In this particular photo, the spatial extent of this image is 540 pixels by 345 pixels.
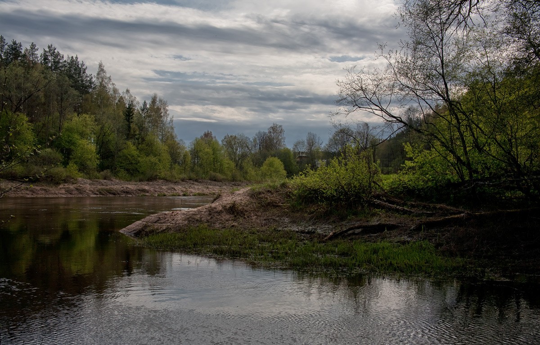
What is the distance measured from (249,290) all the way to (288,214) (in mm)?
9896

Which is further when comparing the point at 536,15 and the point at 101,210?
the point at 101,210

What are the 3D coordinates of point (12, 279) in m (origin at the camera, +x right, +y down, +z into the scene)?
(-6.31, 2.62, 9.42)

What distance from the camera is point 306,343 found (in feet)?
19.5

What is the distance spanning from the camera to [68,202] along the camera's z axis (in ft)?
128

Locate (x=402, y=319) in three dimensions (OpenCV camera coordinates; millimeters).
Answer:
(2406, 2663, 6945)

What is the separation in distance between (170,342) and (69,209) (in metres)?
28.5

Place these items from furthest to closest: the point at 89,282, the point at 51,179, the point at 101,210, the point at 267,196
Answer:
the point at 51,179
the point at 101,210
the point at 267,196
the point at 89,282

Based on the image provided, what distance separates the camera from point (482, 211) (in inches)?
553

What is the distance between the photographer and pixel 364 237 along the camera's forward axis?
13.7m

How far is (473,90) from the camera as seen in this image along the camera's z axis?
1296 centimetres

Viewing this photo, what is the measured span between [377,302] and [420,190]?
11.0m

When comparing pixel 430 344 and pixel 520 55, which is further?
pixel 520 55

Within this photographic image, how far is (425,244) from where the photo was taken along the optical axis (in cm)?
1205

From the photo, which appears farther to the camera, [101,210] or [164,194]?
[164,194]

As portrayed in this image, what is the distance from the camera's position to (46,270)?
10.4 meters

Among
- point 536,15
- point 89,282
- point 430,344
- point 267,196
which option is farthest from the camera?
point 267,196

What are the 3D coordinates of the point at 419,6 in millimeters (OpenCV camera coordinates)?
(4955, -5531, 12750)

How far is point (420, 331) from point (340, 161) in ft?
48.6

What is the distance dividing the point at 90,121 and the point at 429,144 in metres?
72.4

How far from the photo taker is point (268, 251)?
12.9 meters

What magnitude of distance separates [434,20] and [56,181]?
53384 mm

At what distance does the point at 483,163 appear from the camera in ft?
47.1
